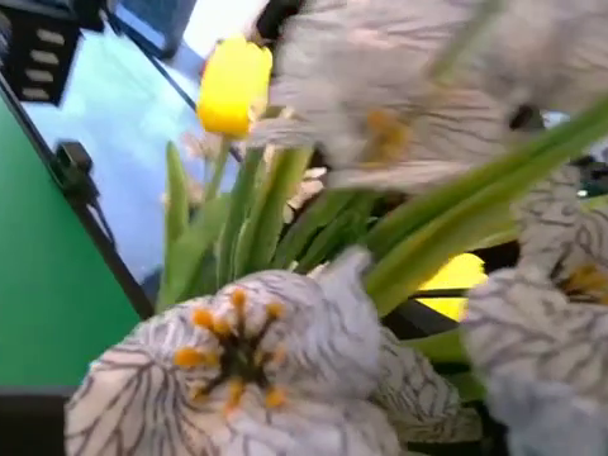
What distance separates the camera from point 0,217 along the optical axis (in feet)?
1.379

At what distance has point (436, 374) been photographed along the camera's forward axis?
2.86 inches

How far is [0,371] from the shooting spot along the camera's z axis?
0.328m

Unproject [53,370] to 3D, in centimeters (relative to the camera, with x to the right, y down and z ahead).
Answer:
(-23.1, 13.2, 35.6)

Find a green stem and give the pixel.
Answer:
[469, 190]

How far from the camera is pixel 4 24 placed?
698 mm

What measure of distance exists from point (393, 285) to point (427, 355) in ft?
0.062

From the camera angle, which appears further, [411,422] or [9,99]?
[9,99]

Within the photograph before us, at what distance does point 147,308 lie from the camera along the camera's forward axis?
0.457m

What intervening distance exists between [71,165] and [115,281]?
15.2 centimetres

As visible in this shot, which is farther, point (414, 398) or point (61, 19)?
point (61, 19)

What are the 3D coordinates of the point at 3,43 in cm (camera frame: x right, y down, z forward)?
(-56.2, -34.5, 71.6)

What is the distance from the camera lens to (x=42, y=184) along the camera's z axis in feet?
1.591

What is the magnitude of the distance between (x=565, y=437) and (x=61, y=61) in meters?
1.014

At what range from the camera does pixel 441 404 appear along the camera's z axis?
71 mm

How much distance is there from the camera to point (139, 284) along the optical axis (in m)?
0.474

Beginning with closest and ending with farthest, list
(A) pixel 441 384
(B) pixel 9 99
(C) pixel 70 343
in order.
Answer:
(A) pixel 441 384
(C) pixel 70 343
(B) pixel 9 99

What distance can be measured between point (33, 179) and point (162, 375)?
53.4 cm
